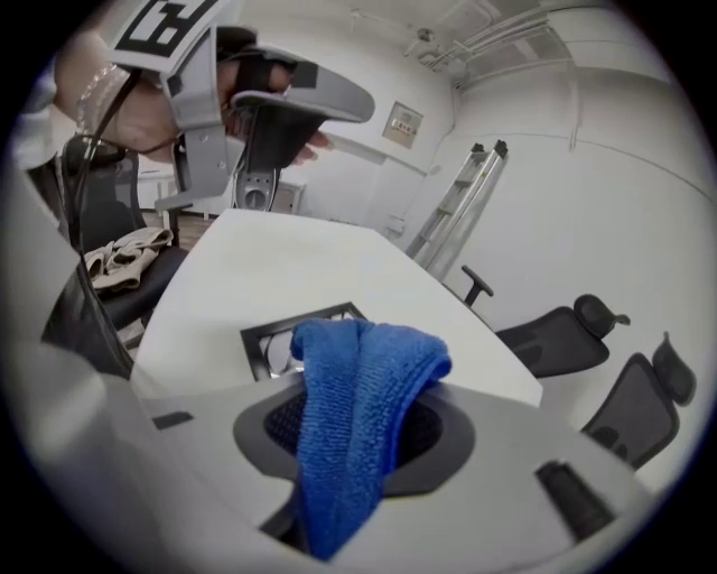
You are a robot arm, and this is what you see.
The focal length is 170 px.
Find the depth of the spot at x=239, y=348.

About 15.2 centimeters

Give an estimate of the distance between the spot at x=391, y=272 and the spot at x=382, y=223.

About 250.2 centimeters

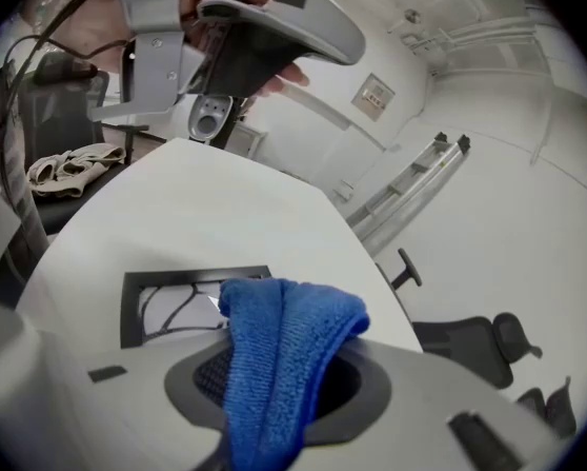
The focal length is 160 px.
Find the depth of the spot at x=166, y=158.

About 28.9 centimeters

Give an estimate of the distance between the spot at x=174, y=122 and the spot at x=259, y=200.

About 258.3 centimeters

